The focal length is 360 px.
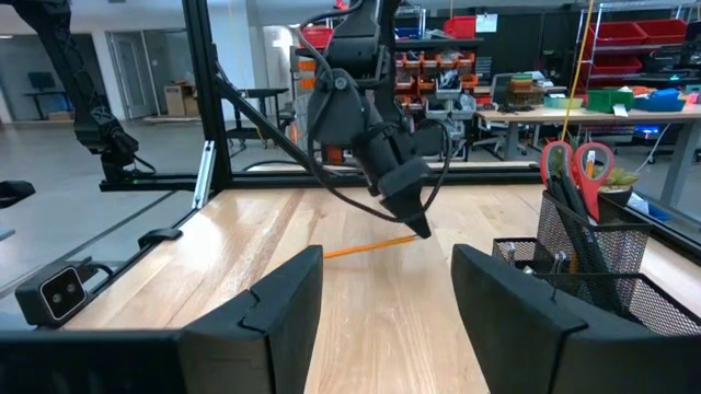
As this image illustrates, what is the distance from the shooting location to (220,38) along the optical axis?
4468 mm

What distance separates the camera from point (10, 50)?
4.53 metres

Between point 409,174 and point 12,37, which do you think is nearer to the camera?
point 409,174

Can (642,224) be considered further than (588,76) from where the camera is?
No

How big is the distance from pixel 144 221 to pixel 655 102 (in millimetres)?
3583

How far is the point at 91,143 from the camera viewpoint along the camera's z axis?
2.419 feet

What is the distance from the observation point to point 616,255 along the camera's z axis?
32.9cm

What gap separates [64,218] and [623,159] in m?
5.13

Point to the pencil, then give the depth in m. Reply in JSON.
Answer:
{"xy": [366, 247], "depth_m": 0.496}

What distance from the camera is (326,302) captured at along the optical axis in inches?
15.34

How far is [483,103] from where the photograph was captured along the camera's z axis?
2.42 m

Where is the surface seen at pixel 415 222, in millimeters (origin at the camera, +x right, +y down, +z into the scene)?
(78, 29, 435)

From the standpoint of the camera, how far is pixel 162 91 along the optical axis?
5.01 meters

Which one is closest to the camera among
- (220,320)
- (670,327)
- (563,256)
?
(220,320)

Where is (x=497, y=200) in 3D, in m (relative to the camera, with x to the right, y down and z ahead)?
(0.272, 0.004, 0.656)

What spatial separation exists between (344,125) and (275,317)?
1.056 ft

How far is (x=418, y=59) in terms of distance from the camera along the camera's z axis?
7.018 ft

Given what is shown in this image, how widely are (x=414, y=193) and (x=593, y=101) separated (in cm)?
246.8
